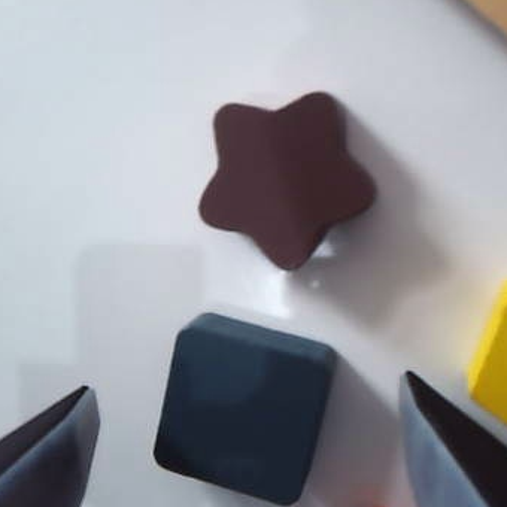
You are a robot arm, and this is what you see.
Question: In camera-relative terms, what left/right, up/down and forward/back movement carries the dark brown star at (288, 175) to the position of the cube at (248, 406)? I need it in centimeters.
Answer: 1 to the left; 5 down; 1 forward

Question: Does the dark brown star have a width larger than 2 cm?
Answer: Yes.

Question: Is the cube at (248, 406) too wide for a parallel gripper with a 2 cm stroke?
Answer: Yes.

